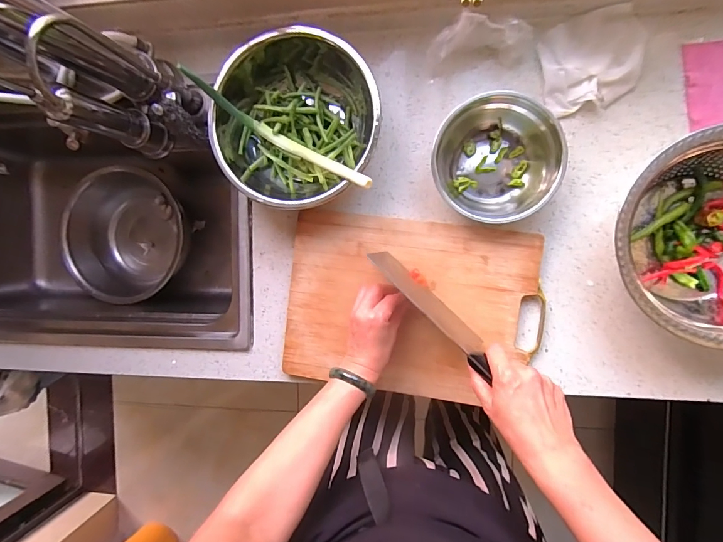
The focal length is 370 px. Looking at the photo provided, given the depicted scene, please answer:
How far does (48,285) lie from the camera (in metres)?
0.87

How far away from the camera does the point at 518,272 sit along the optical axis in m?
0.53

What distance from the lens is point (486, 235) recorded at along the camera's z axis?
1.744 feet

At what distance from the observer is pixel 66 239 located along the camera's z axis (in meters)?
0.79

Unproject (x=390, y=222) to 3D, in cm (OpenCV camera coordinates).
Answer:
(4.3, -7.2, 55.1)

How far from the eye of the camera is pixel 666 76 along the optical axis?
49.8 centimetres

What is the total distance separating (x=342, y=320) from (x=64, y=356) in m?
0.49

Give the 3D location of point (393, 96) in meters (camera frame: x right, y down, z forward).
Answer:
(0.047, -0.259, 0.555)

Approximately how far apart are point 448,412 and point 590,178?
22.25 inches

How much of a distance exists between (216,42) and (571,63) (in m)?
0.53

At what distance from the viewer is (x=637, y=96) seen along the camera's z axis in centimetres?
50.8

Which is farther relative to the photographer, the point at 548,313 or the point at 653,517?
the point at 653,517

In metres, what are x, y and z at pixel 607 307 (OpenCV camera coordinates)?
(0.348, 0.052, 0.529)

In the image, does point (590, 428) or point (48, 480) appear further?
point (48, 480)

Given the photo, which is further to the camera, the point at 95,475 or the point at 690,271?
the point at 95,475

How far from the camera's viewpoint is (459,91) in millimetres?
552

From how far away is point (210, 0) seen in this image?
52.5 centimetres

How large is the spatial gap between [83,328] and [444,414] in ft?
2.42

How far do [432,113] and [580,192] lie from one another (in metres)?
0.24

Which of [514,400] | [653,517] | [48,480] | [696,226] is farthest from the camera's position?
[48,480]

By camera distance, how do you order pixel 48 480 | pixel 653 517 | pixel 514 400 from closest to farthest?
1. pixel 514 400
2. pixel 653 517
3. pixel 48 480

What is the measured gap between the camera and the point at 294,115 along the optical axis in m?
0.52

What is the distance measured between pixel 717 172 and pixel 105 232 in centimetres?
108.6
